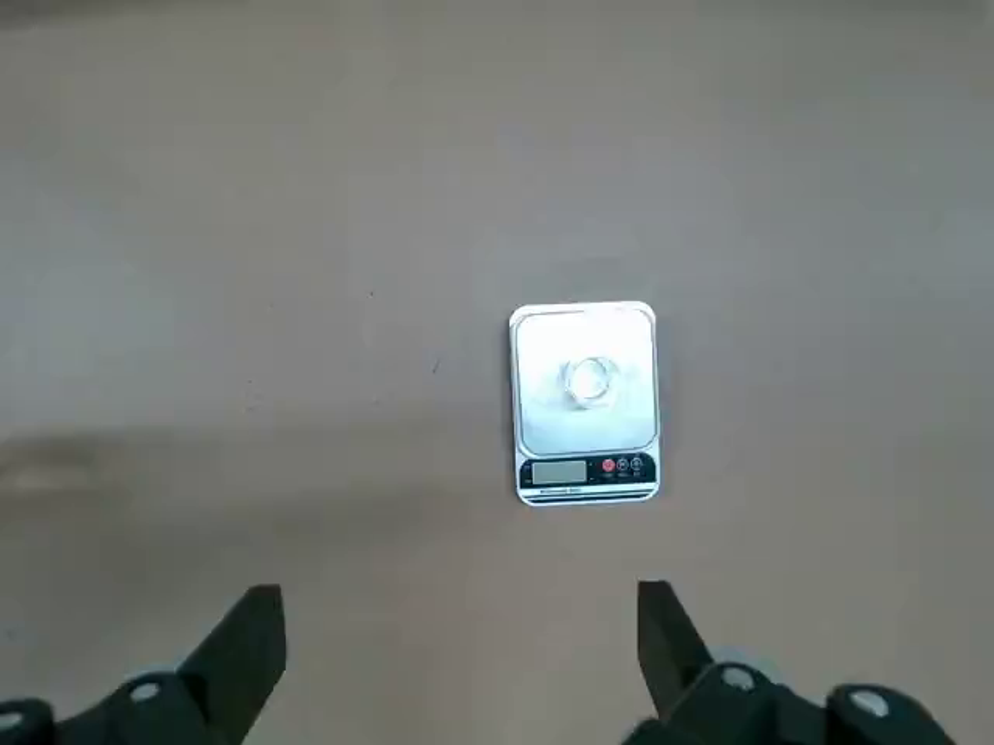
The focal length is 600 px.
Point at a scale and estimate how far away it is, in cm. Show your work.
Pixel: (584, 376)
Endpoints: (582, 304), (590, 501)
Size in the image = √((590 - 582)² + (501 - 304)²) = 197 px
Real size ≈ 20.1 cm
Depth = focal length × real size / size in the image = 600 × 20.1 / 197 = 61.2 cm
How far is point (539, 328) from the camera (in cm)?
59.1
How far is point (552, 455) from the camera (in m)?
0.606
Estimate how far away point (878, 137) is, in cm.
62.2
